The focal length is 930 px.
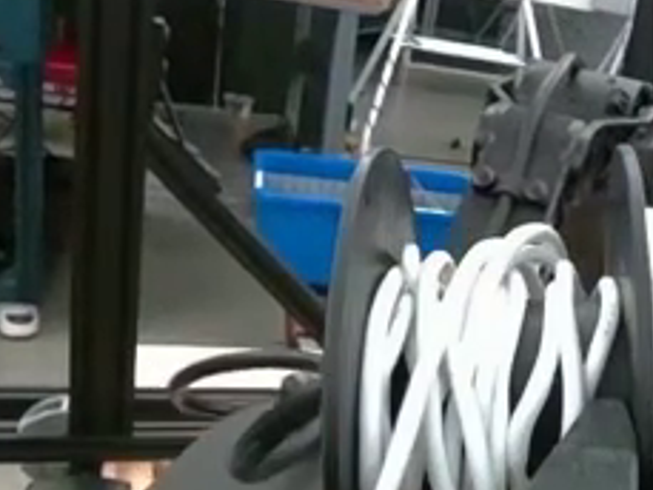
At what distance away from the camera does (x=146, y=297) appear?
2688 mm

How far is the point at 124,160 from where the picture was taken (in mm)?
603

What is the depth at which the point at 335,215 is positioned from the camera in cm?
209.4

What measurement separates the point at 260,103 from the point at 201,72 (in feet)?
0.800

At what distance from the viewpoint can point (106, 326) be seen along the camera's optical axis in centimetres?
63.6

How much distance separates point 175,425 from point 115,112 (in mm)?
228

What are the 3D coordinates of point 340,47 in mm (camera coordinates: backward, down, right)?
(-2694, -557, 54)

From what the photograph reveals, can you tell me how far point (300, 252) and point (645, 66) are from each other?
10.080 ft

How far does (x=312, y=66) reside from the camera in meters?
3.136

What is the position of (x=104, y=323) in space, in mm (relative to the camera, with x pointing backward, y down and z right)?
(-635, 51, -135)

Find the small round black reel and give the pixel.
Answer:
(463, 414)

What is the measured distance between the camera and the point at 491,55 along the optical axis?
4.868 meters

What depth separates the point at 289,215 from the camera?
6.910ft

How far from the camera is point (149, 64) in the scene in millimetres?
590
